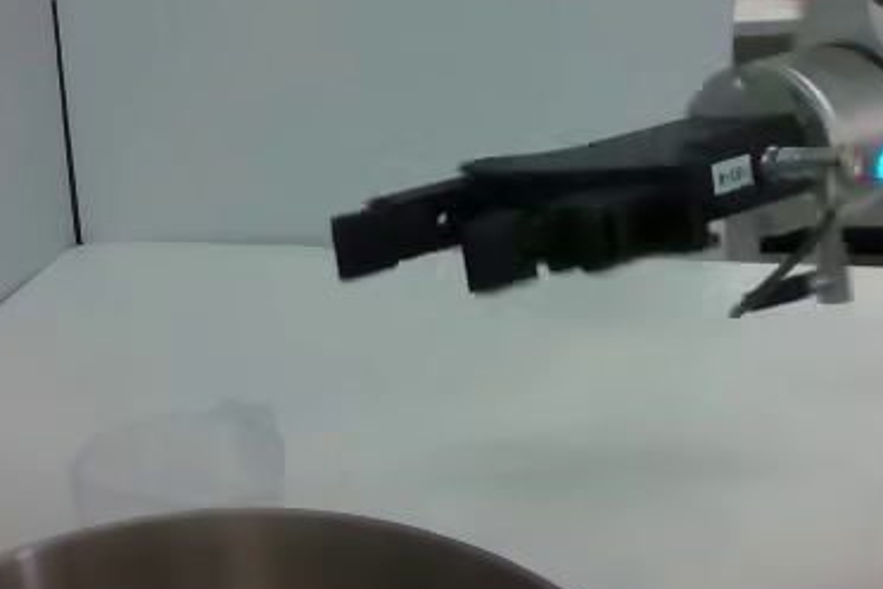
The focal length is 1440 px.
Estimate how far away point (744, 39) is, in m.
1.672
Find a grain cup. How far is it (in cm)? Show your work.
Location: (179, 445)
Opposite edges: (71, 472), (283, 450)
Size in the image = √((283 - 71)² + (472 - 450)²) = 213 px
True size ≈ 9.3 cm
Distance from the camera = focal length × true size / size in the image = 1440 × 9.3 / 213 = 62.9 cm
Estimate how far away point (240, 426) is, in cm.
66.3
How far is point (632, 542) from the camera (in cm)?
54.9
